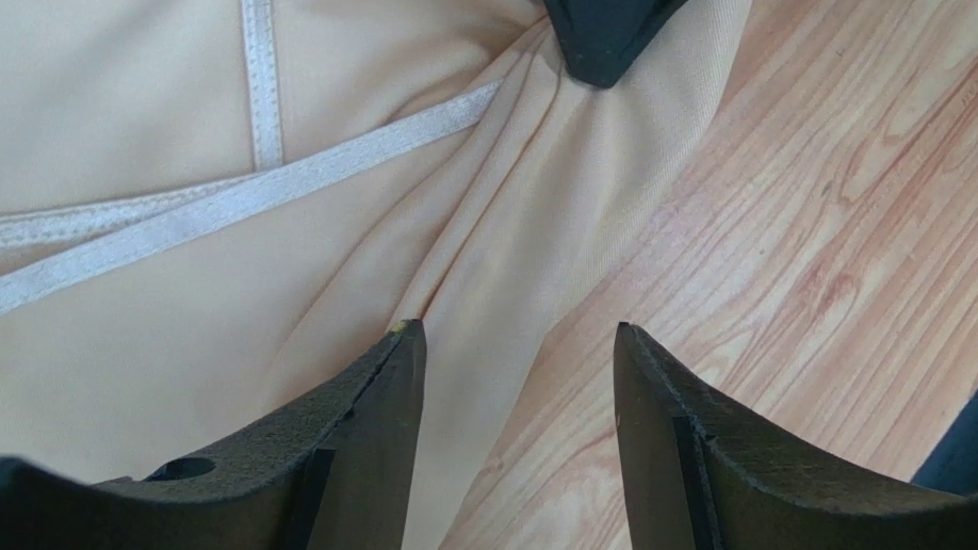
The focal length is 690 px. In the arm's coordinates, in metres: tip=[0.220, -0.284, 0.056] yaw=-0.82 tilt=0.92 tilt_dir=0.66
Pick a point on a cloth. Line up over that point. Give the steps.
Cloth: pixel (55, 86)
Spot straight below the gripper: (504, 333)
Error right in the image ≈ -0.118 m
Error up in the image ≈ 0.063 m
Image right, in the arm's axes = (cos(yaw), sin(yaw)) = (cos(-0.82), sin(-0.82)) = (0.682, -0.731)
Image up, in the arm's axes = (-sin(yaw), cos(yaw)) = (0.731, 0.682)
Move = error right * image right + error up * image up = -0.118 * (0.682, -0.731) + 0.063 * (0.731, 0.682) = (-0.034, 0.129) m
Goal = tip + move = (0.220, -0.284) + (-0.034, 0.129) = (0.186, -0.155) m
Distance to move = sqrt((-0.034)^2 + 0.129^2) = 0.133 m
Lined up to begin with (within 0.02 m)? 0.133 >= 0.02, so no
